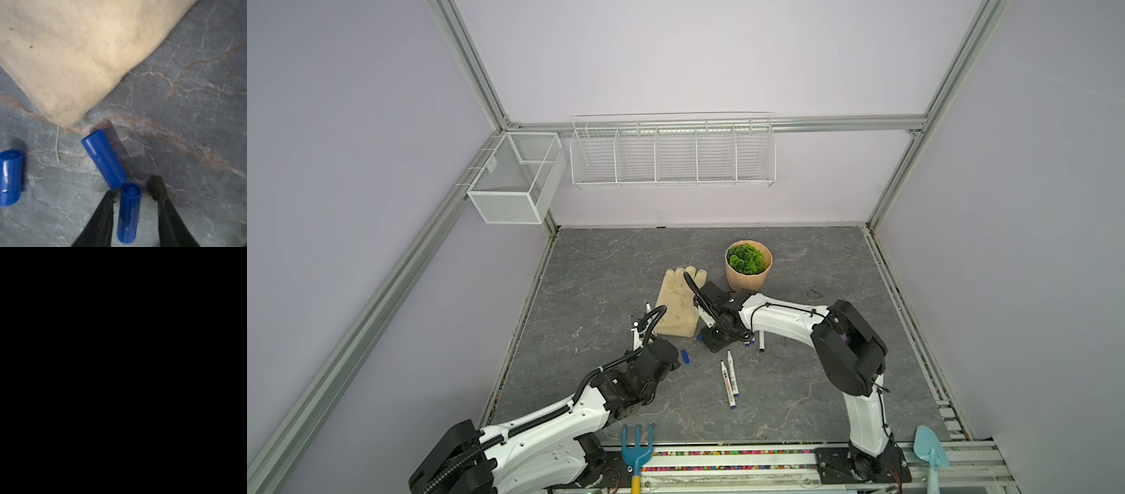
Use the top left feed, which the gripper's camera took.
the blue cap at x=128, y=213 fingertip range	0.4 inches
